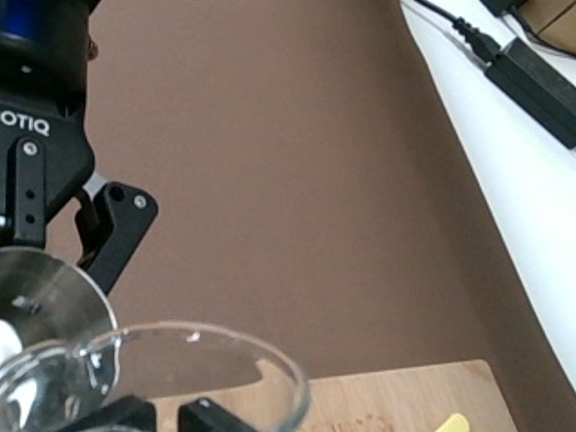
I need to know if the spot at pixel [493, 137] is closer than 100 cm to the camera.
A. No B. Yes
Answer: B
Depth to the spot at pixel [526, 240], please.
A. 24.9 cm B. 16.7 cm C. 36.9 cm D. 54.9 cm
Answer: D
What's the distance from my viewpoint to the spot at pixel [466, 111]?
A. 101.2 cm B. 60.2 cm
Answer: B
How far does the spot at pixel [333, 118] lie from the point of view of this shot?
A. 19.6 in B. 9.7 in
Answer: A
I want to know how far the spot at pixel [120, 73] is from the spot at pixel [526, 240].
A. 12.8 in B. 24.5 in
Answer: A
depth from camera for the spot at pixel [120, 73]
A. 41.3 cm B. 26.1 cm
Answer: A
